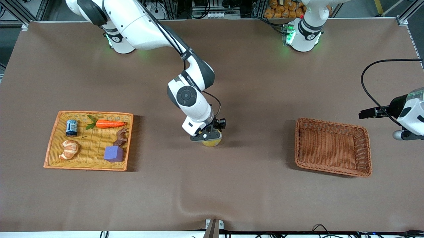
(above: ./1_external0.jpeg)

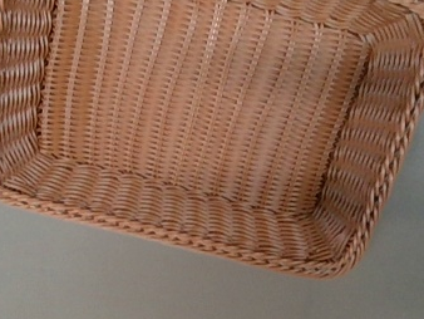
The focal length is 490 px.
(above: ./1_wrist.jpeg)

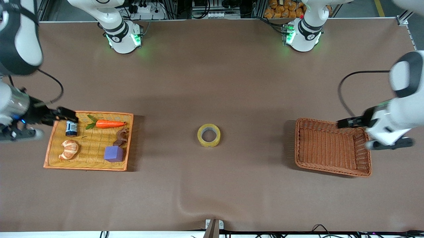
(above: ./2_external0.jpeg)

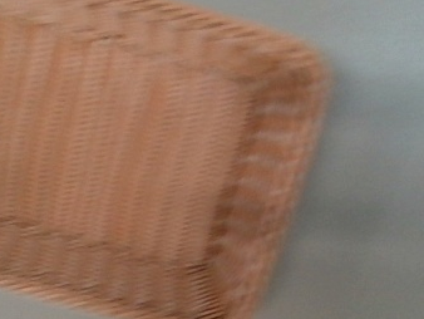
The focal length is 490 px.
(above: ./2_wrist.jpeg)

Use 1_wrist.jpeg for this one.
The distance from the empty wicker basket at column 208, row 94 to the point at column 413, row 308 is 0.31 m.
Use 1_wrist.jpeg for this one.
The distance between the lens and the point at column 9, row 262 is 0.48 m.
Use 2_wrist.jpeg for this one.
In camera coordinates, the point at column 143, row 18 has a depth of 0.35 m.
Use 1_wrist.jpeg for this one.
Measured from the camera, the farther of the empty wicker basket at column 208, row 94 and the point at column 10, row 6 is the empty wicker basket at column 208, row 94.
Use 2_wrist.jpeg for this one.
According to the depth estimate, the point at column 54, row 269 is 0.40 m from the camera.
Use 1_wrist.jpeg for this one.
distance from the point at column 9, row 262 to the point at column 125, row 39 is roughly 0.25 m
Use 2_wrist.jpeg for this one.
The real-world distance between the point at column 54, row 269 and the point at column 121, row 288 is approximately 0.06 m.
